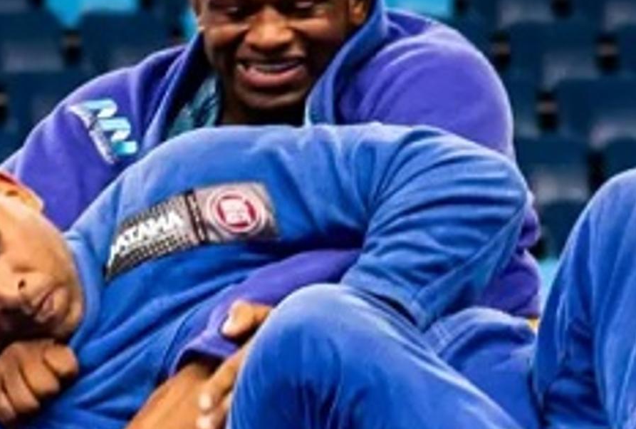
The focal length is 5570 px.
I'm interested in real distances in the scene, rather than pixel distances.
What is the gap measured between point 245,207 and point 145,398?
23cm

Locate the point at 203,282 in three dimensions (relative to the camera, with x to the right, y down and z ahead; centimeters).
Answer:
(-11, 7, 543)

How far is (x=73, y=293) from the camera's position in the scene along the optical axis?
17.8 ft

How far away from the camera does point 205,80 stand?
20.7 ft

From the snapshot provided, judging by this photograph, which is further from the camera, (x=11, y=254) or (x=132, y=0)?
(x=132, y=0)

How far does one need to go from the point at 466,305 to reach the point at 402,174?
0.51ft

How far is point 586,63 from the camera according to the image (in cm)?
1806

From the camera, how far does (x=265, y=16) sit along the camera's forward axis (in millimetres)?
5892

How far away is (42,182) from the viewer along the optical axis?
637 cm

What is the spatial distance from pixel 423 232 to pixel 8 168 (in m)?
1.22

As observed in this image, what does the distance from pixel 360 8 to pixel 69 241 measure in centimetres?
70

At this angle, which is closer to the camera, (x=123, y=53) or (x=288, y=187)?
(x=288, y=187)

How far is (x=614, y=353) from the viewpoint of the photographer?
4900 millimetres

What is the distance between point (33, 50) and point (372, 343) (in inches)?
480

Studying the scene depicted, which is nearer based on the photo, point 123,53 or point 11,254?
point 11,254

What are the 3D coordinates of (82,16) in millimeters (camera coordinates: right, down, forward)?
(-714, -599, 16874)

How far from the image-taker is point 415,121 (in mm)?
5862

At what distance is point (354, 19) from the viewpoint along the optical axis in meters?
6.06

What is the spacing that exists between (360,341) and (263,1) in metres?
1.14

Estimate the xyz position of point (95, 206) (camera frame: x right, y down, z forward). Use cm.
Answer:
(-23, -1, 563)

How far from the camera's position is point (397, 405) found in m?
4.77
